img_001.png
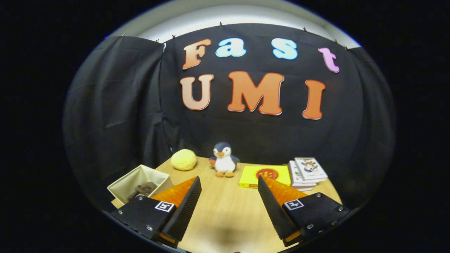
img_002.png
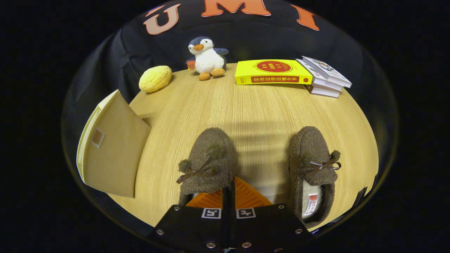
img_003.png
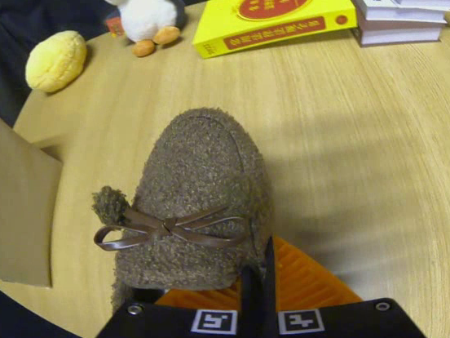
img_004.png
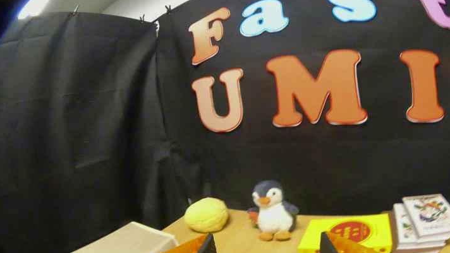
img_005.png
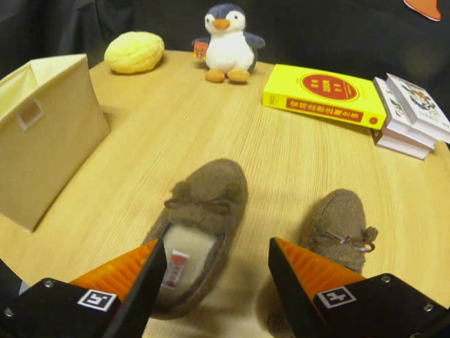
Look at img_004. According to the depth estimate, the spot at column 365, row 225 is 422 mm from the camera.
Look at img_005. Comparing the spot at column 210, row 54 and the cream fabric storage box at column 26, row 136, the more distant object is the spot at column 210, row 54.
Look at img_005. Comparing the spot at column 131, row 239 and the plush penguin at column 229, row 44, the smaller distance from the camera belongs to the spot at column 131, row 239.
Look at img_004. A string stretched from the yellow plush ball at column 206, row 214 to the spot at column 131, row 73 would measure 1116 mm.
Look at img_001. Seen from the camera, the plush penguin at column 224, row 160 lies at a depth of 636 mm.
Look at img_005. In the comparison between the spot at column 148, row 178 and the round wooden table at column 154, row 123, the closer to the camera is the spot at column 148, row 178.
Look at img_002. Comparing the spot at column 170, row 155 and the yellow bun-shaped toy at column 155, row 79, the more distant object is the yellow bun-shaped toy at column 155, row 79.
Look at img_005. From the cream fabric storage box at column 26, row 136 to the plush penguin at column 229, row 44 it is 462 mm.
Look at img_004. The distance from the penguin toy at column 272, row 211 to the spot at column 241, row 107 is 583 mm.
